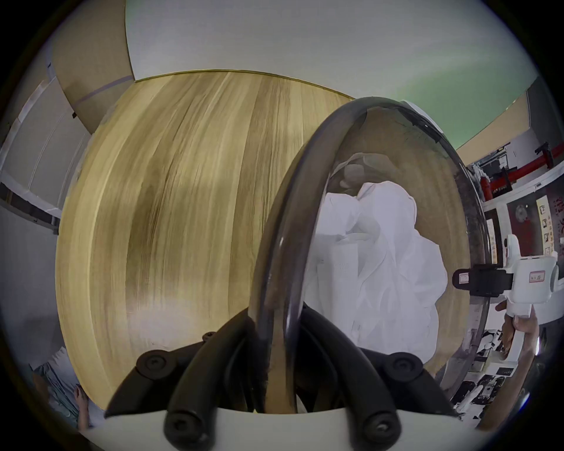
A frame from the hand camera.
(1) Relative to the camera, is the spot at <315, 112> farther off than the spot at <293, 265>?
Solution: Yes
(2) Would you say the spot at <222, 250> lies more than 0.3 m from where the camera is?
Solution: No
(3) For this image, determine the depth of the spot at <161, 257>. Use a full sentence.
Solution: In this image, the depth of the spot at <161, 257> is roughly 0.162 m.
